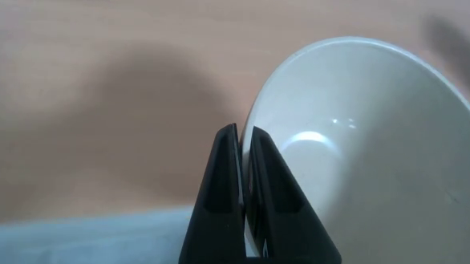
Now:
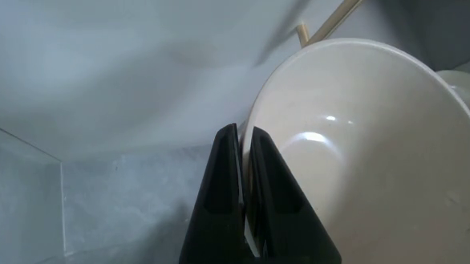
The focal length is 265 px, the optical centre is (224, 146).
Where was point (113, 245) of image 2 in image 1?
out of view
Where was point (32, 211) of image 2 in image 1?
out of view
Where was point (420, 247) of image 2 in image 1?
out of view
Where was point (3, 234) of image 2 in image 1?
out of view
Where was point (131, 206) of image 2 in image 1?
out of view
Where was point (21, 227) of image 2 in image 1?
out of view
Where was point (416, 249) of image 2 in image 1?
out of view
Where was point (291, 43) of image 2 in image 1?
hidden
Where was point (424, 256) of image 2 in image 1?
out of view
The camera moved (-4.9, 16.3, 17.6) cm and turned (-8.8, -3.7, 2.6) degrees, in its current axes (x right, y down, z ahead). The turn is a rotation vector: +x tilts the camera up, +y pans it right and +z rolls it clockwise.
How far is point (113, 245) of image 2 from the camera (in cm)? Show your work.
In image 1: out of view, so can't triangulate
Depth by eye ≈ 68.4 cm
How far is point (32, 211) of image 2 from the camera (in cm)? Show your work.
In image 1: out of view, so can't triangulate
Depth by eye ≈ 51.4 cm
